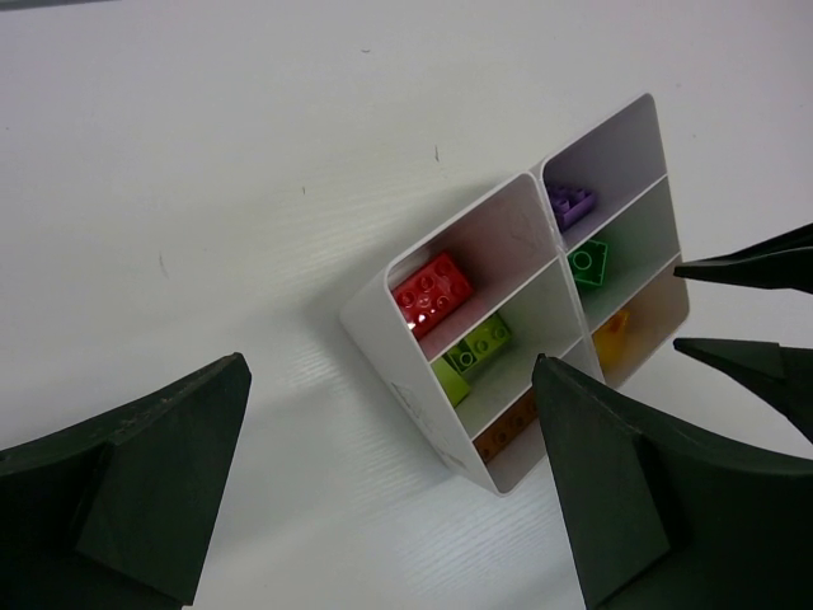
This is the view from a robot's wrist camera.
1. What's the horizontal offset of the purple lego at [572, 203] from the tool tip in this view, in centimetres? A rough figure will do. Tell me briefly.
Roughly 12 centimetres to the right for the purple lego at [572, 203].
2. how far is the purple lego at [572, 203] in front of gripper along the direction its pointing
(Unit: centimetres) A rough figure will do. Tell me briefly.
19 centimetres in the pointing direction.
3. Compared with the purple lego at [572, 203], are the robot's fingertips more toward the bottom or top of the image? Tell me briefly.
The robot's fingertips are closer to the bottom edge than the purple lego at [572, 203].
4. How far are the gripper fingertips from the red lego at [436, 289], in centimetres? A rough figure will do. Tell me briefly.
17 centimetres from the fingertips.
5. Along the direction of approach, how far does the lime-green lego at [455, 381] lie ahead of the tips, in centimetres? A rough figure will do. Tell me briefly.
9 centimetres from the fingertips.
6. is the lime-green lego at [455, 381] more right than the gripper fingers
Yep.
